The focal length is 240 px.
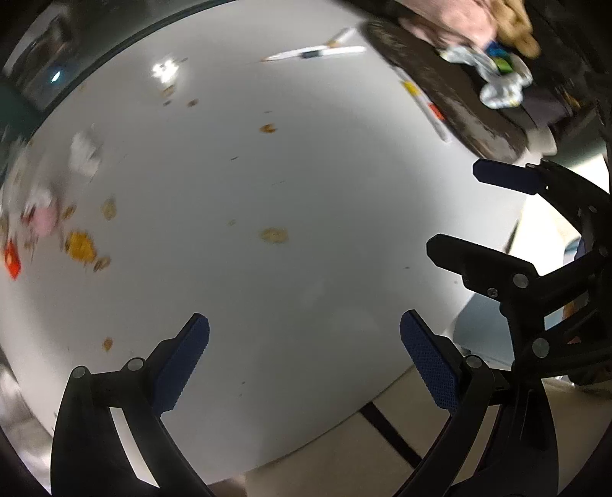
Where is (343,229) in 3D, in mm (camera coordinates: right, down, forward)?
(41, -20, 243)

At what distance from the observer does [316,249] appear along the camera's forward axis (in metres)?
0.24

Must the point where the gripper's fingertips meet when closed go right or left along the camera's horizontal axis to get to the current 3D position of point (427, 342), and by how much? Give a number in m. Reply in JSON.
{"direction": "right", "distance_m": 0.049}

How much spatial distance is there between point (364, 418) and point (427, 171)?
1.042ft

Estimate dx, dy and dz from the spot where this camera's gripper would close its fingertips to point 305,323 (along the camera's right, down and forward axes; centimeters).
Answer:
(0.2, 3.9, 9.4)

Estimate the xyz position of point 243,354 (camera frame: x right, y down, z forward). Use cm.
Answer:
(-6.0, 10.6, 21.3)

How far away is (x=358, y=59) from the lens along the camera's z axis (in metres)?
0.29

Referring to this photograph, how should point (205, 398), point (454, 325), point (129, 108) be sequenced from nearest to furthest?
point (205, 398), point (129, 108), point (454, 325)

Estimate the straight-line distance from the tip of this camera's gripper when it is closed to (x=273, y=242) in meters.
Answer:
0.12

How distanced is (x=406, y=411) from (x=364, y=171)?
29.8cm

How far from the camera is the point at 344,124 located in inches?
10.42

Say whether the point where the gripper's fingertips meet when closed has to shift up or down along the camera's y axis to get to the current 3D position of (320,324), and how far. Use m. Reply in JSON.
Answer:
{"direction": "down", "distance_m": 0.040}

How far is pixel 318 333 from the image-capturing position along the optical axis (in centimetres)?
22.4

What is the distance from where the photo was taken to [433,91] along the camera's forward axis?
271 mm

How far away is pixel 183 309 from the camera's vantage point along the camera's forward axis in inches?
8.37

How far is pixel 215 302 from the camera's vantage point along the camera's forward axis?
218mm

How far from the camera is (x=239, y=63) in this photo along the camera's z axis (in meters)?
0.27

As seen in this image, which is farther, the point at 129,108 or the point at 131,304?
the point at 129,108

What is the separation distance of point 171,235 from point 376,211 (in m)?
0.23

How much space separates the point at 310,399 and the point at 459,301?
0.709ft

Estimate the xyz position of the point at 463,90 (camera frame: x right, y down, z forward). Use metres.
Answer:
(0.278, -0.277, 0.266)

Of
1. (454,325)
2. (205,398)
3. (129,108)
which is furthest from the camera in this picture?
(454,325)

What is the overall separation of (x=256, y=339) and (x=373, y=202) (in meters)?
0.19

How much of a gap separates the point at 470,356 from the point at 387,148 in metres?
0.27

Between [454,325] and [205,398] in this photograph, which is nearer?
[205,398]

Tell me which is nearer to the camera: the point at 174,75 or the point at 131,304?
the point at 131,304

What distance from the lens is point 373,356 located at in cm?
22.6
